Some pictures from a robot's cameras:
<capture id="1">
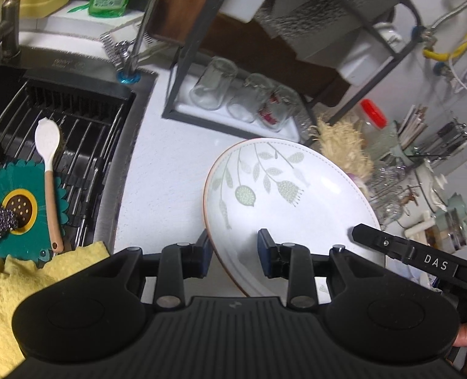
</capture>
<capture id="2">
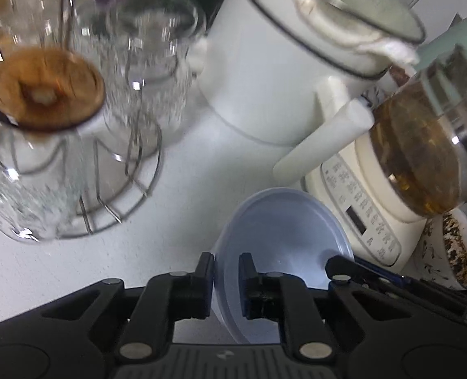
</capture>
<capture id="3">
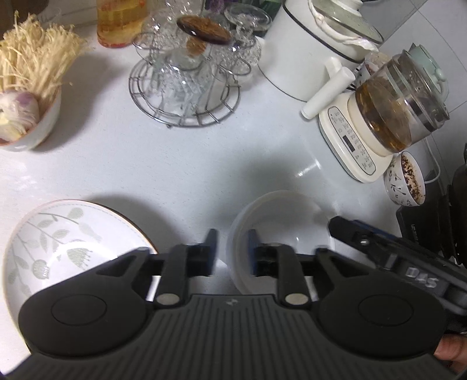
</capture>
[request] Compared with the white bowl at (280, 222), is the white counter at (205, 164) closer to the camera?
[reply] no
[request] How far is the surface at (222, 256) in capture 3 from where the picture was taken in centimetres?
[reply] The camera is 23.8 centimetres from the surface at (222, 256) in capture 3.
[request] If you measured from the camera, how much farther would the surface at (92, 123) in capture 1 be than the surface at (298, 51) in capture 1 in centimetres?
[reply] The surface at (92, 123) in capture 1 is farther by 8.2 centimetres.
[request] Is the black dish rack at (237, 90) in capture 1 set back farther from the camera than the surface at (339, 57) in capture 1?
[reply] yes
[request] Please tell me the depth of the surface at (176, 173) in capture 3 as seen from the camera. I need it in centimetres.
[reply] Estimated at 25.4 centimetres.
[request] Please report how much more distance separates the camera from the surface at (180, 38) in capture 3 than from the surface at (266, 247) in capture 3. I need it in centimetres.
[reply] The surface at (180, 38) in capture 3 is 7.3 centimetres farther back.
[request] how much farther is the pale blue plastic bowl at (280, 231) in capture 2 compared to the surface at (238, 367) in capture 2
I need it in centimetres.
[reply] Roughly 14.8 centimetres farther from the camera.
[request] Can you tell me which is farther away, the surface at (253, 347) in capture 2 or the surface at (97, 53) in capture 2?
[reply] The surface at (97, 53) in capture 2 is the farther one.
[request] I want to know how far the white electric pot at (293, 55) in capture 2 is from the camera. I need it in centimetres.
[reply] It's 21.7 centimetres away.
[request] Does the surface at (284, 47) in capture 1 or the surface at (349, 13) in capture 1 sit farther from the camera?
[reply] The surface at (284, 47) in capture 1 lies farther out.
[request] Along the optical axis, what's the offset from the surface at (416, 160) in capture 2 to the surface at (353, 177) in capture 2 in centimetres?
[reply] About 4.6 centimetres further away.
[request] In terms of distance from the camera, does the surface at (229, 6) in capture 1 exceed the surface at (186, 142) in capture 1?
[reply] no
